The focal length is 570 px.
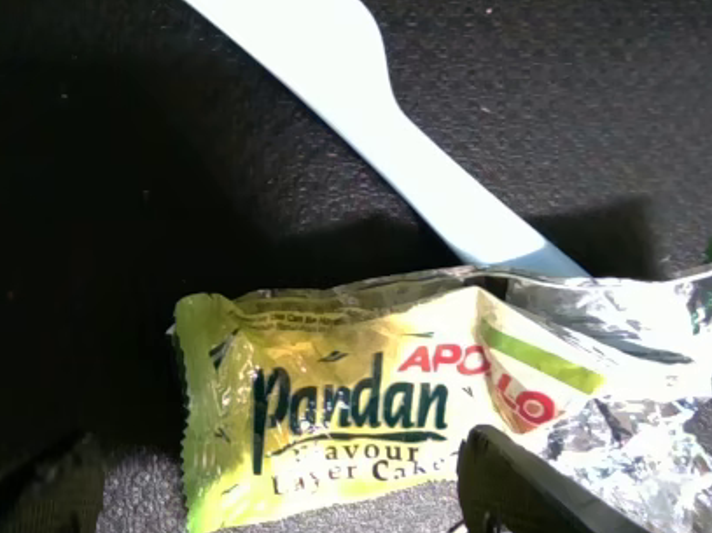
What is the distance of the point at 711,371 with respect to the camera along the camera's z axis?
0.439 feet

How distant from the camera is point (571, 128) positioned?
137 mm

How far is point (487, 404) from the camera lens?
12.1cm

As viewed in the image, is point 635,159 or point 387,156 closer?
point 387,156

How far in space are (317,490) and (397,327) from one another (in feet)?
0.14

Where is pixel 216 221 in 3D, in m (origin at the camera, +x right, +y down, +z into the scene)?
(-0.029, -0.009, 0.115)

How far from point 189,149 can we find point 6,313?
0.162 ft

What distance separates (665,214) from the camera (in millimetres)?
147

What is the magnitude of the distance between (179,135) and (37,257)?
37 millimetres

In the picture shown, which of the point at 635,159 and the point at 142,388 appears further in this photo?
the point at 635,159

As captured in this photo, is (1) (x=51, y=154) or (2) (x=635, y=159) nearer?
(1) (x=51, y=154)

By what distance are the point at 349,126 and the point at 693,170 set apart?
89mm

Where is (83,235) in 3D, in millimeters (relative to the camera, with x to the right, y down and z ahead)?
(-54, -6, 107)

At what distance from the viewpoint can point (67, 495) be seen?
78 mm

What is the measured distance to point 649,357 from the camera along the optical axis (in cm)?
12.6

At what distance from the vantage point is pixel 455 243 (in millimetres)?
125

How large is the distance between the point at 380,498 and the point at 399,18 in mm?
106

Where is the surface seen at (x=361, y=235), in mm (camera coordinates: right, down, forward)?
(1, -7, 125)

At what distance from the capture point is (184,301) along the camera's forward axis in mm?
97

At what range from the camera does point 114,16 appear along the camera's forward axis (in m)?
0.10

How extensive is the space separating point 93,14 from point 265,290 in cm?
6.3
